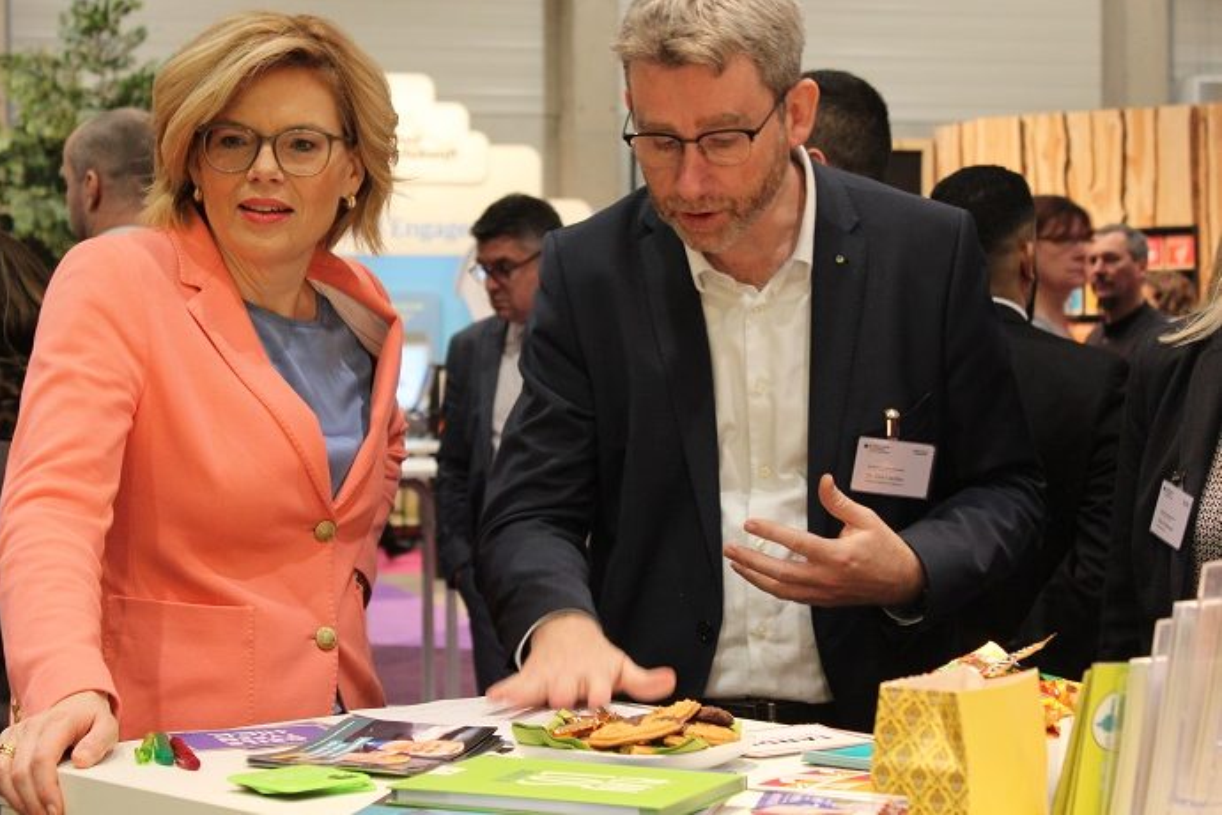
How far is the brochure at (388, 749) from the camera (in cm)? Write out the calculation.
Endpoints: (248, 760), (498, 735)
True size ~ 25.5 cm
Size in the image = sqrt((498 - 248)**2 + (760 - 735)**2) = 251 px
Focal length ~ 1770 px
Distance = focal length * true size / size in the image = 1770 * 25.5 / 251 = 179.8 cm
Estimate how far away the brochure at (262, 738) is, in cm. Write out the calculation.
Endpoints: (180, 739), (332, 724)
True size ~ 16.4 cm
Size in the image = sqrt((332 - 180)**2 + (739 - 724)**2) = 153 px
Distance = focal length * true size / size in the image = 1770 * 16.4 / 153 = 189.7 cm
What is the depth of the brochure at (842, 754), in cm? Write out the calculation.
Endpoints: (804, 756), (872, 756)
True size ~ 6.7 cm
Size in the image = 872 - 804 = 68 px
Distance = focal length * true size / size in the image = 1770 * 6.7 / 68 = 174.4 cm
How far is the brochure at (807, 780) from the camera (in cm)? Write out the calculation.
Endpoints: (752, 784), (875, 790)
True size ~ 11.5 cm
Size in the image = sqrt((875 - 752)**2 + (790 - 784)**2) = 123 px
Distance = focal length * true size / size in the image = 1770 * 11.5 / 123 = 165.5 cm
